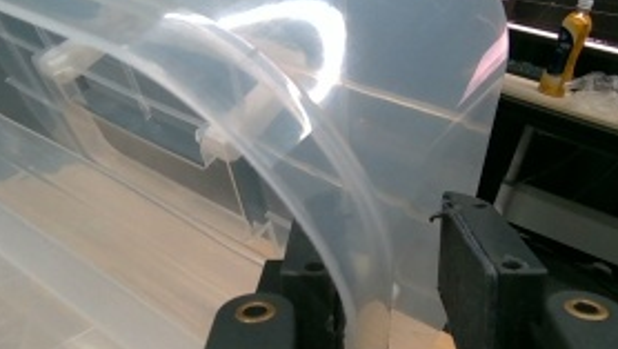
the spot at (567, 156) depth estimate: 164 cm
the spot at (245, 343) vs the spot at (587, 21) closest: the spot at (245, 343)
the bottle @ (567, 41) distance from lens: 108 cm
